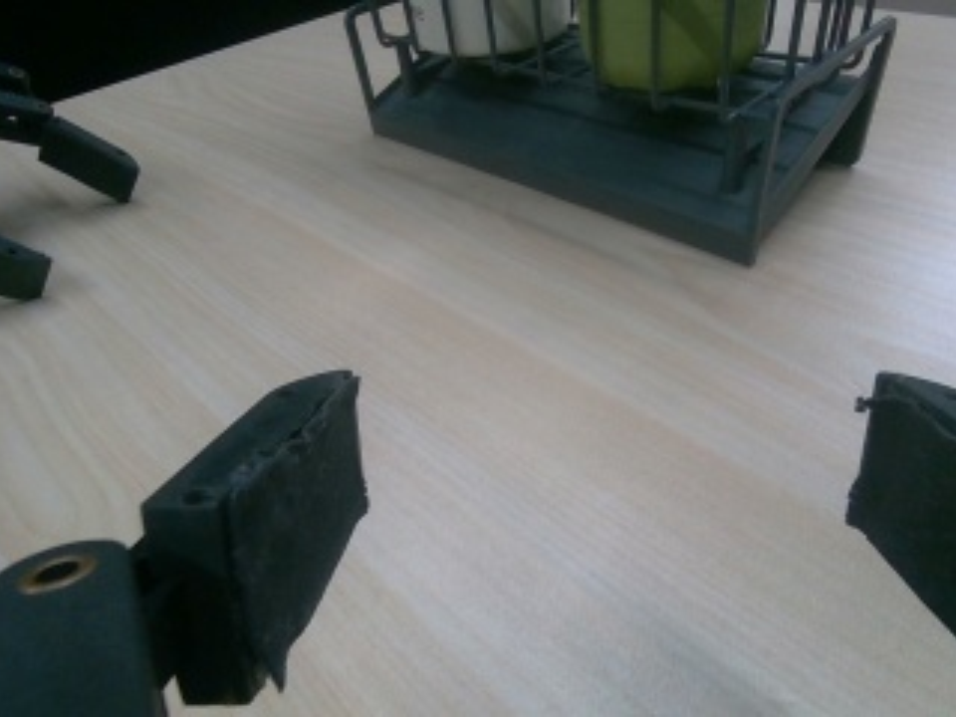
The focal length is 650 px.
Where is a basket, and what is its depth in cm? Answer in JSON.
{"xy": [619, 141], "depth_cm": 27.3}
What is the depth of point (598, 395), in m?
0.20
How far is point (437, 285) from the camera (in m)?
0.24
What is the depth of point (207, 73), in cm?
45.9
